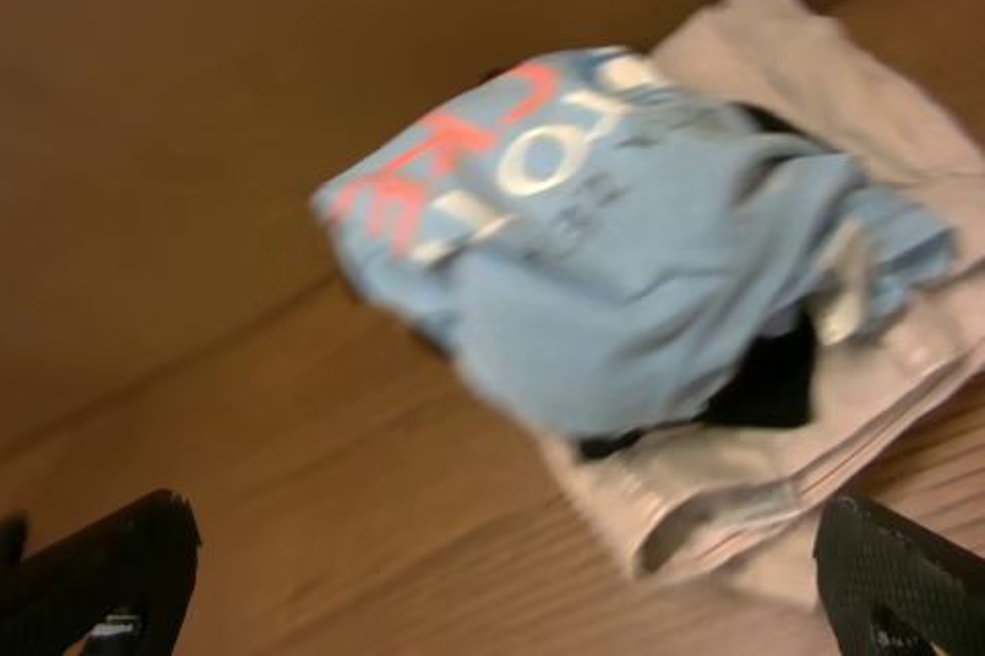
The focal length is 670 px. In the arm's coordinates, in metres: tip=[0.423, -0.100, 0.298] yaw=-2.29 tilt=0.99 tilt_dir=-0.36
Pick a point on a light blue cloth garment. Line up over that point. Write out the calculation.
Light blue cloth garment: at (581, 223)
Spot straight below the gripper: (770, 594)
Offset right in the picture ≈ -0.031 m
Offset up in the picture ≈ 0.127 m
Picture right, in the arm's axes = (cos(yaw), sin(yaw)) = (cos(-2.29), sin(-2.29)) = (-0.659, -0.752)
Picture up, in the arm's axes = (-sin(yaw), cos(yaw)) = (0.752, -0.659)
Move = offset right × picture right + offset up × picture up = -0.031 × (-0.659, -0.752) + 0.127 × (0.752, -0.659) = (0.116, -0.060) m
Target = tip + move = (0.423, -0.100) + (0.116, -0.060) = (0.539, -0.160) m
Length of the move = √(0.116² + (-0.060)²) = 0.131 m
Lined up already (within 0.02 m)? 0.131 ≥ 0.02, so no
